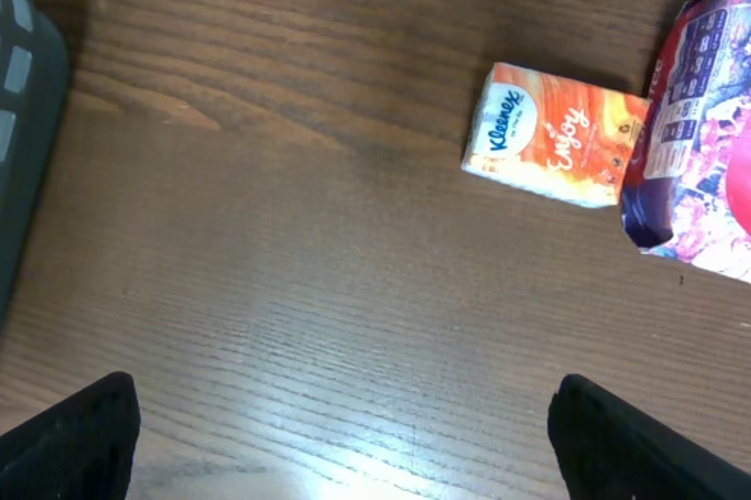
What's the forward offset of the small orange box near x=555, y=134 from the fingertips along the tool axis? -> About 0.155 meters
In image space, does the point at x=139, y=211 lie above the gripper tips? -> Yes
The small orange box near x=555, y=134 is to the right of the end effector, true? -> Yes
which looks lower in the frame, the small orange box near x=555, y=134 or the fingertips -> The fingertips
